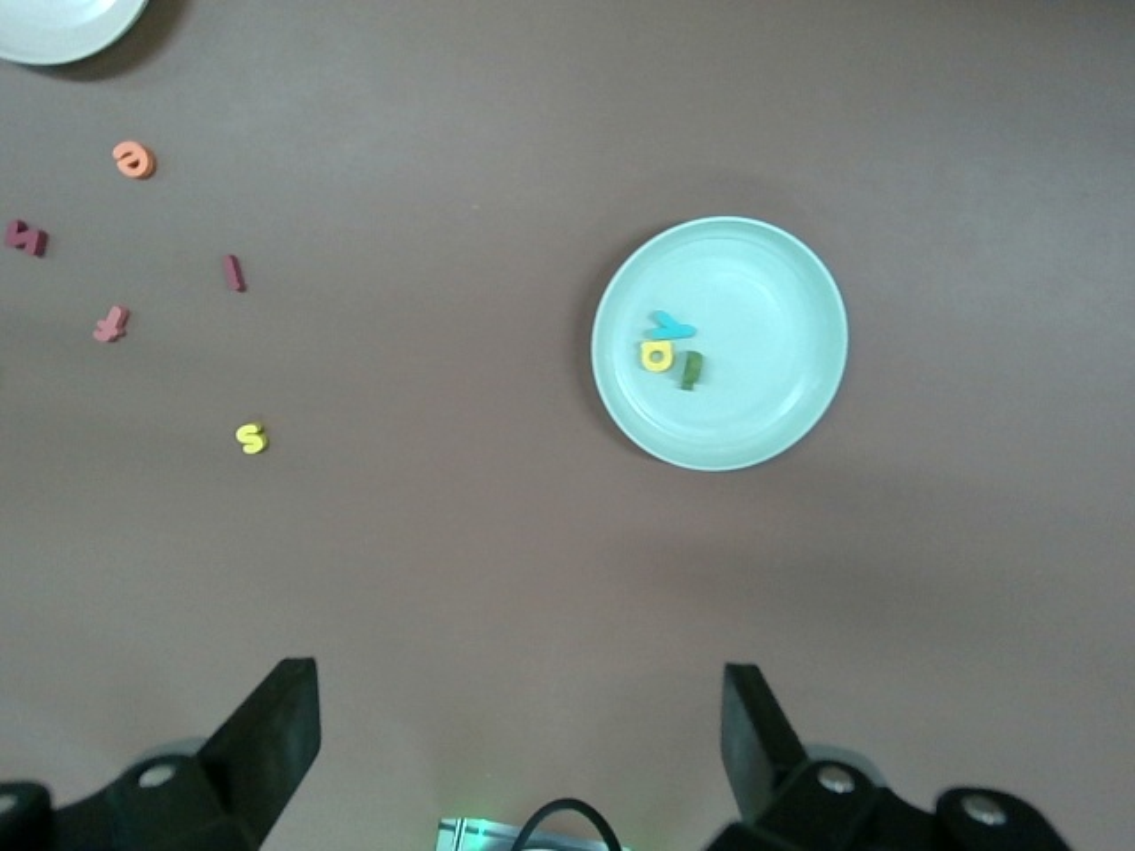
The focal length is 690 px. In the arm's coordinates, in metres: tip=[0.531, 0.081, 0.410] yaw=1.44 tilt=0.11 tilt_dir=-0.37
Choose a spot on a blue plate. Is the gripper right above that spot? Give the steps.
Blue plate: pixel (738, 279)
Spot straight below the gripper: (566, 389)
Offset right in the image ≈ 0.138 m
Offset up in the image ≈ 0.089 m
Image right, in the arm's axes = (cos(yaw), sin(yaw)) = (cos(1.44), sin(1.44)) = (0.130, 0.991)
Image up, in the arm's axes = (-sin(yaw), cos(yaw)) = (-0.991, 0.130)
Move = offset right × image right + offset up × image up = 0.138 × (0.130, 0.991) + 0.089 × (-0.991, 0.130) = (-0.070, 0.148) m
Goal = tip + move = (0.531, 0.081) + (-0.070, 0.148) = (0.461, 0.229) m
Distance to move = √((-0.070)² + 0.148²) = 0.164 m
Lined up (within 0.02 m)? 0.164 ≥ 0.02, so no
